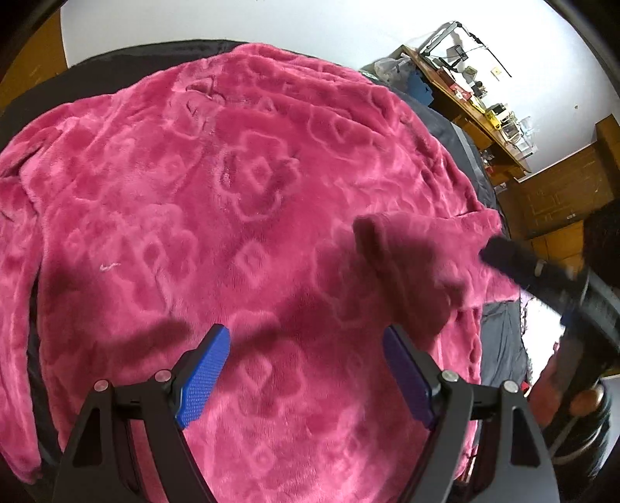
Looking at this photo, what's the depth of the surface at (424, 180)? Write numbers in words. -> two hundred eighty-four millimetres
Work out how far the surface at (279, 95) is from the camera's viewpoint. Write numbers in words. -> two hundred two millimetres
Give the depth of the surface at (323, 211) relative to the camera. Write numbers in words. -> two hundred one millimetres
The surface at (393, 271) or the surface at (399, 127), farther from camera? -> the surface at (399, 127)
